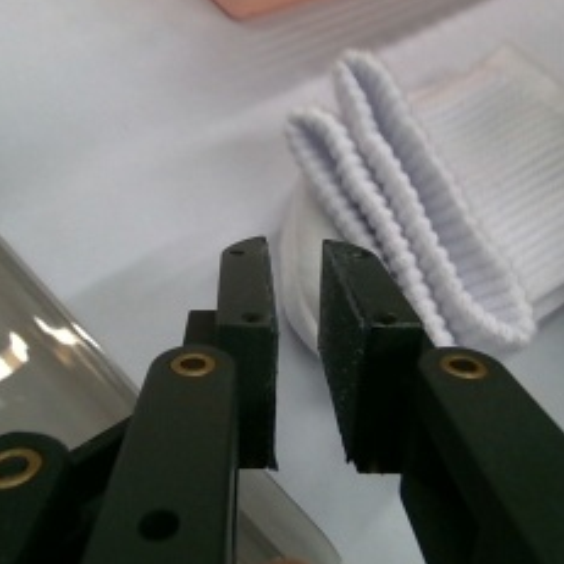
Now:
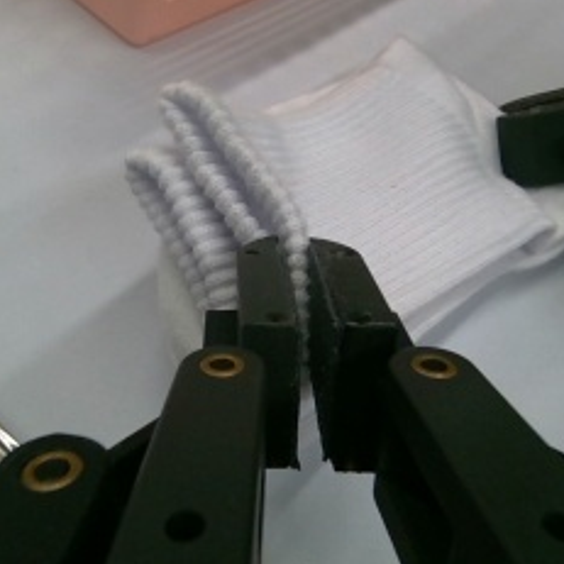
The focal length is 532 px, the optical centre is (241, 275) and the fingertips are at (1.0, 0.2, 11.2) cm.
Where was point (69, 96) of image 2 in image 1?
[174, 58]
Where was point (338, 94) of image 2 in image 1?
[442, 93]
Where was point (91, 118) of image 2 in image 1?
[196, 84]
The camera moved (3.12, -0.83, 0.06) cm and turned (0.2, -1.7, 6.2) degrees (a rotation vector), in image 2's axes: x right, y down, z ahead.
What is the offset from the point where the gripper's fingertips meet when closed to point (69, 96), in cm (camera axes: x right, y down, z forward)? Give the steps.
In image 1: (174, 58)
Lens distortion: small
Without the rotation = (174, 58) rotated by (-0.2, 1.7, -6.2) degrees = (167, 69)
Parallax in x = 167 - 69 = 98 px
Pixels from centre = 167 - 241 = -74 px
Depth = (focal length × move right - pixels from centre × move ahead) / parallax = (532 × 3.12 - (-74) × 0.06) / 98 = (1659.84 - (-4.44)) / 98 = 1664.28 / 98 = 17.0 cm
Right of the camera = (x - centre x) × depth / focal length = (69 - 241) × 17.0 / 532 = -5.5 cm
Down from the camera = (y - centre y) × depth / focal length = (96 - 275) × 17.0 / 532 = -5.7 cm
Offset = (right, down, depth) - fingertips = (-5.5, -5.7, 17.0) - (1.0, 0.2, 11.2) = (-6.5, -5.9, 5.8) cm
Between the fingers? no
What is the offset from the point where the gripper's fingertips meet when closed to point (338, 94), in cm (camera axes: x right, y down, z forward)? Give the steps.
In image 1: (442, 93)
Lens distortion: small
Without the rotation = (442, 93) rotated by (-0.2, 1.7, -6.2) degrees = (439, 71)
Parallax in x = 439 - 338 = 101 px
Pixels from centre = 439 - 241 = 198 px
Depth = (focal length × move right - pixels from centre × move ahead) / parallax = (532 × 3.12 - 198 × 0.06) / 101 = (1659.84 - 11.88) / 101 = 1647.96 / 101 = 16.3 cm
Right of the camera = (x - centre x) × depth / focal length = (338 - 241) × 16.3 / 532 = 3.0 cm
Down from the camera = (y - centre y) × depth / focal length = (94 - 275) × 16.3 / 532 = -5.5 cm
Offset = (right, down, depth) - fingertips = (3.0, -5.5, 16.3) - (1.0, 0.2, 11.2) = (2.0, -5.7, 5.1) cm
Between the fingers? no
